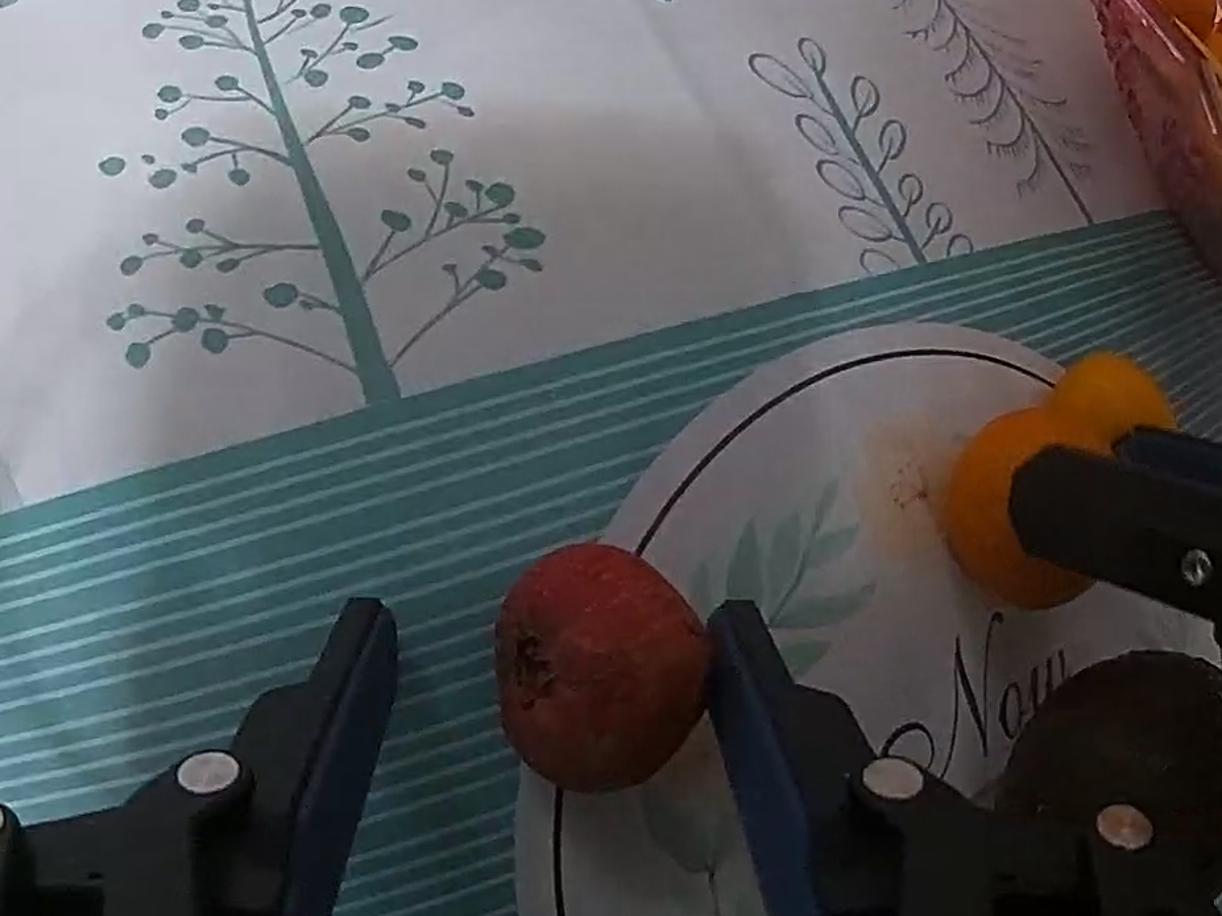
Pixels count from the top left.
1. What's the camera's distance to the small red fruit near (597, 651)? Tell me briefly.
About 4.0 inches.
2. How far should the jaws open to grab the small red fruit near (597, 651)? Tell me briefly.
roughly 1.2 inches
